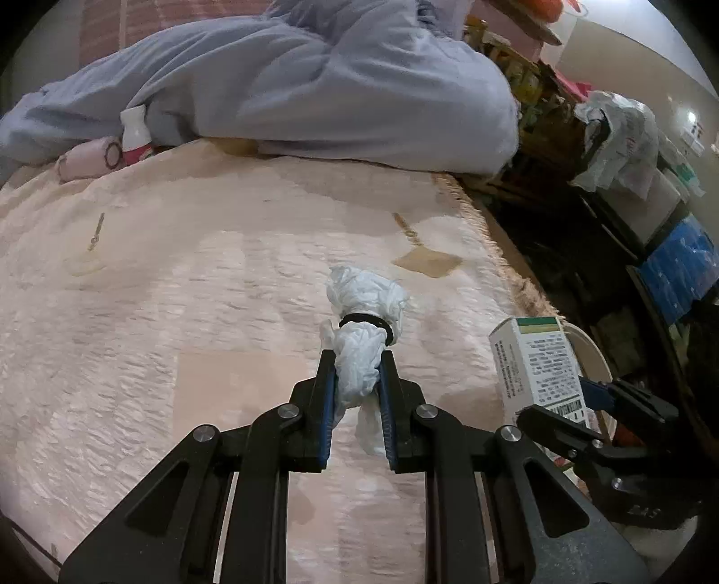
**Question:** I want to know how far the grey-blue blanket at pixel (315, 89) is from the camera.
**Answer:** 9.0 inches

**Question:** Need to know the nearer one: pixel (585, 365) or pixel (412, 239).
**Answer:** Pixel (412, 239)

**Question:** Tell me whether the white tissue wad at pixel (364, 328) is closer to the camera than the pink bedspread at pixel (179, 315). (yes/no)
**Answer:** Yes

